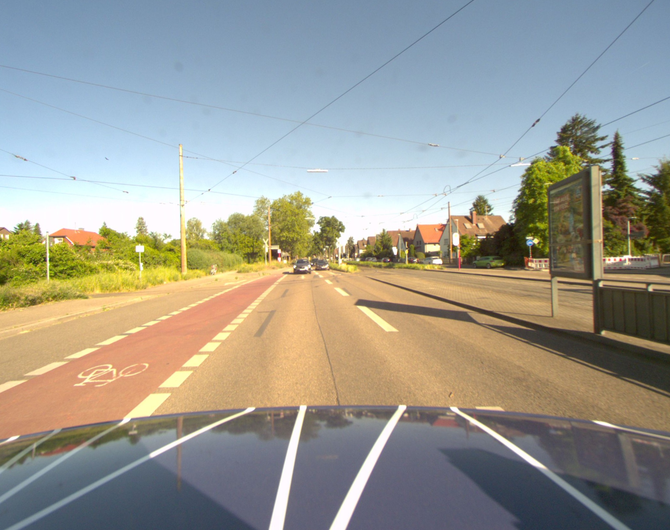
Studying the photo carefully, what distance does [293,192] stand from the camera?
7355cm

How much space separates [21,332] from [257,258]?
5643 centimetres

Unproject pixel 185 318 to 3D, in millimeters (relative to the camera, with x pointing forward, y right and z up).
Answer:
(8150, -4397, -1564)

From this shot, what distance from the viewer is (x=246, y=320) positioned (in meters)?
7.98

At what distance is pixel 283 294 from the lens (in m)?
13.2

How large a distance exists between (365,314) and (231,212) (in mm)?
50048

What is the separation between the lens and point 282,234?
65863 mm

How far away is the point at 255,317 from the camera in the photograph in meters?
8.31

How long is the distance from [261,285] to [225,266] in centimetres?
1791

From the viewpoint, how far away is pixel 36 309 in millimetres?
8719

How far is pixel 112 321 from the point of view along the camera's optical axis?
7.87 m

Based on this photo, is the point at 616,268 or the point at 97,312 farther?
the point at 616,268

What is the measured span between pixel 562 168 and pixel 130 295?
40.5 metres

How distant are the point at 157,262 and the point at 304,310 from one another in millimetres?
20272

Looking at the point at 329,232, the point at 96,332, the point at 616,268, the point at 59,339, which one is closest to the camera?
the point at 59,339

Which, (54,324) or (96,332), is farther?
(54,324)

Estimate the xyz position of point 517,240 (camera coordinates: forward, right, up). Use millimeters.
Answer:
(37797, 21552, 3021)

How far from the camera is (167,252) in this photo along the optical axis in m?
29.2

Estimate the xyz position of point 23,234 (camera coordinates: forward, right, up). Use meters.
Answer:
(49.08, -58.84, 5.75)

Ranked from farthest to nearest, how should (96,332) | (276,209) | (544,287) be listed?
1. (276,209)
2. (544,287)
3. (96,332)

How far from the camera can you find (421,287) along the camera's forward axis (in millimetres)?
14518

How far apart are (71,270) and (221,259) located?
55.7ft

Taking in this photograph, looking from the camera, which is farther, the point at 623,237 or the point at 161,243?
the point at 623,237
